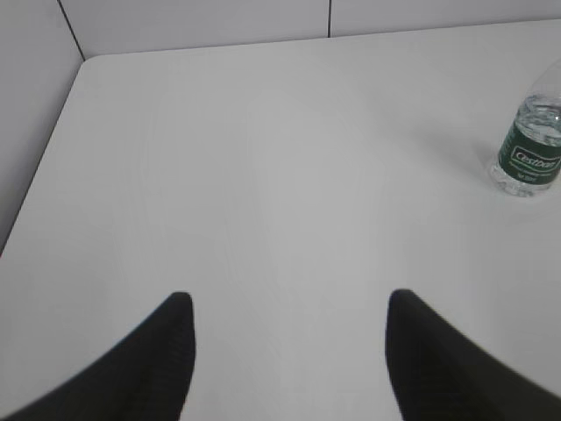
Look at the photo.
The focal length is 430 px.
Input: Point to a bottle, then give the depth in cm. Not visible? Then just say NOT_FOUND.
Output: (528, 149), 36 cm
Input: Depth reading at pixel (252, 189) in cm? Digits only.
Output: 44
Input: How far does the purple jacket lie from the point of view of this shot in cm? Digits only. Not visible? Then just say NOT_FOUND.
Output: NOT_FOUND
